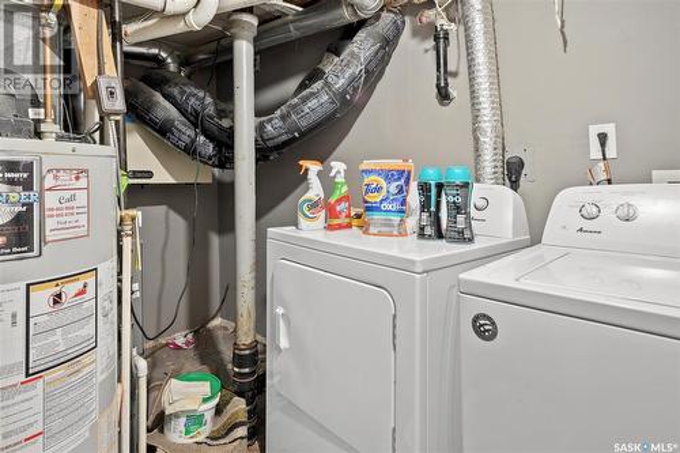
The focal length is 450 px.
Prompt: What is the Euclidean distance between point 90,257 and the white plastic container @ 193,418?
Response: 0.86 m.

Prompt: What is the Euclidean distance between the floor drain pipe @ 245,212 and point 648,136?
Response: 1.49 m.

Prompt: What is the Euclidean distance between point 478,331 and point 99,91?
Response: 1.32 m.

Prompt: please estimate depth for the white plastic container
Response: 1.78 m.

Prompt: Can you tell if the floor drain pipe @ 245,212 is closer to the camera than point 90,257? Answer yes or no.
Response: No.

